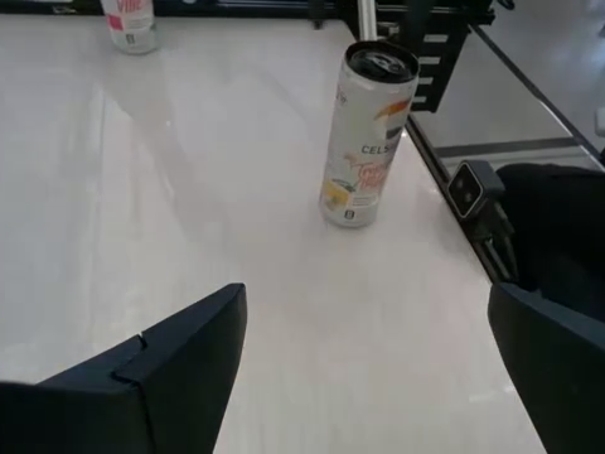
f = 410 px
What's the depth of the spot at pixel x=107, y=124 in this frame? 47.6 cm
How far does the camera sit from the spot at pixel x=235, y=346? 9.7 cm
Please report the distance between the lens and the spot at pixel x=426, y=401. 28.7 cm
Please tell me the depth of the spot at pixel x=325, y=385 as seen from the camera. 29.3 cm
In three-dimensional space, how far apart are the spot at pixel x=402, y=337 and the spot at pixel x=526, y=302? 25.1 cm
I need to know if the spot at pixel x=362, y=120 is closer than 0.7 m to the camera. yes
